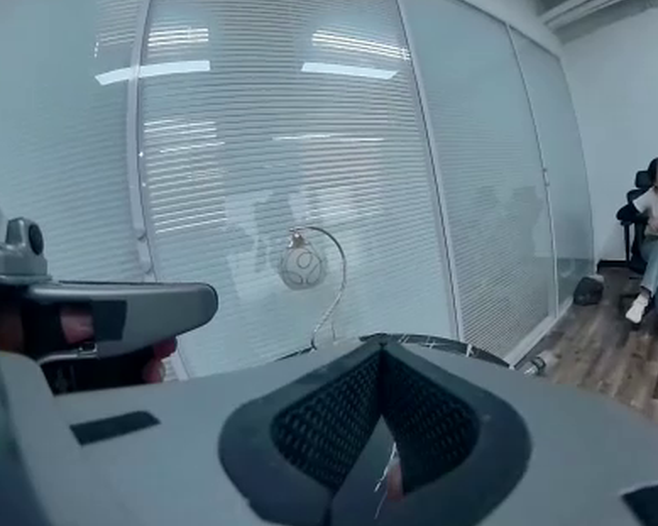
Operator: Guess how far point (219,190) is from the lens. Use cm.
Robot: About 76.0 centimeters from the camera.
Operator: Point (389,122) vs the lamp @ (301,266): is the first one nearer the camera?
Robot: no
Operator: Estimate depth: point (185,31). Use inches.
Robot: The depth is 25.1 inches.
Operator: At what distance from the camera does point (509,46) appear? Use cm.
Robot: Roughly 111.0 centimeters from the viewpoint.
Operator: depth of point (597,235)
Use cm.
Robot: Around 170.8 centimeters.
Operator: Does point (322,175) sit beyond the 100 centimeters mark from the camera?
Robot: no
